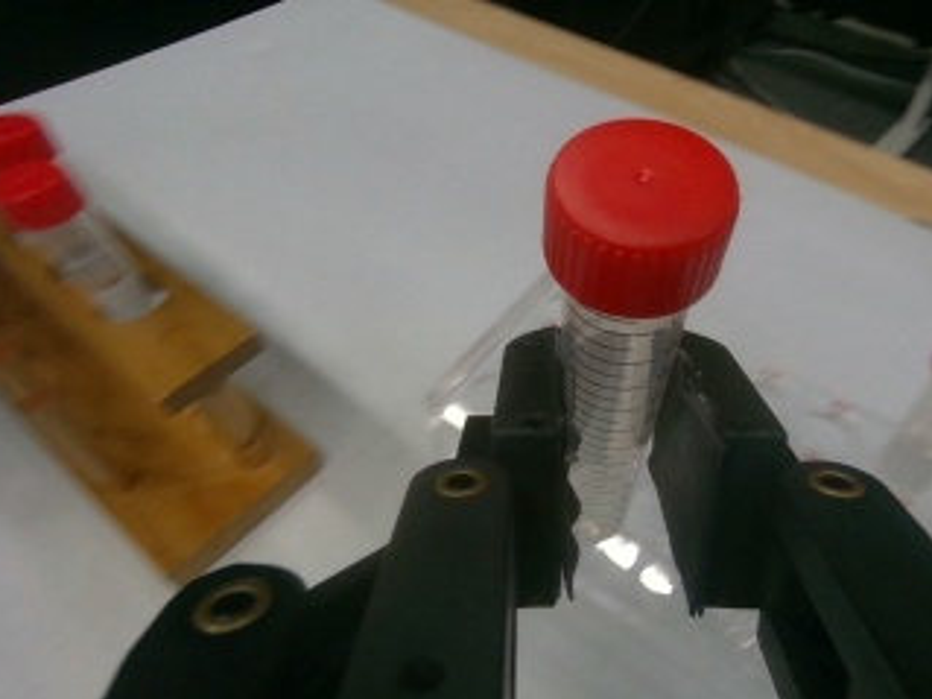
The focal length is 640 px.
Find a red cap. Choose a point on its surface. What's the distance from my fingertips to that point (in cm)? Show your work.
Where the fingertips would meet: pixel (598, 387), depth ≈ 11.2 cm
Red cap: pixel (641, 188), depth ≈ 6.4 cm
Ahead = object depth - fingertip depth = 6.4 - 11.2 = -4.8 cm
Right of the fingertips ≈ 0.1 cm
Down from the fingertips ≈ -2.3 cm
Straight-line distance = √(ahead² + right² + down²) = √((-4.8)² + 0.1² + (-2.3)²) = 5.3 cm
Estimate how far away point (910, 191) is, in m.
0.433
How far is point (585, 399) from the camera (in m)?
0.089
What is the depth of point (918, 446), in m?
0.173
